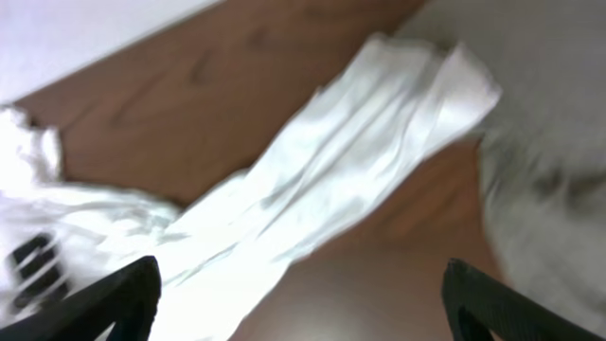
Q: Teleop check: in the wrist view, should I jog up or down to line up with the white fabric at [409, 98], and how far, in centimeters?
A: up 1 centimeter
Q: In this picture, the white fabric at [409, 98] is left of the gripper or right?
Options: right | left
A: right
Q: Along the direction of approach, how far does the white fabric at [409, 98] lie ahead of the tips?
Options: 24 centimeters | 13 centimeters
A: 24 centimeters
